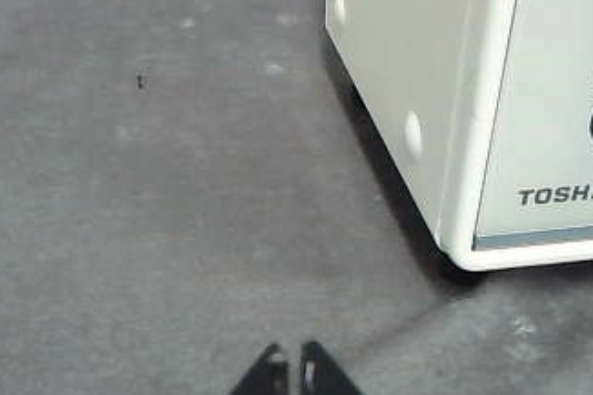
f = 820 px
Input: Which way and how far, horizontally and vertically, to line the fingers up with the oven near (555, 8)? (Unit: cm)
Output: Right: 7.4 cm, up: 3.2 cm
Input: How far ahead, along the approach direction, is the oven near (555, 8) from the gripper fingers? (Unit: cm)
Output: Approx. 12.3 cm
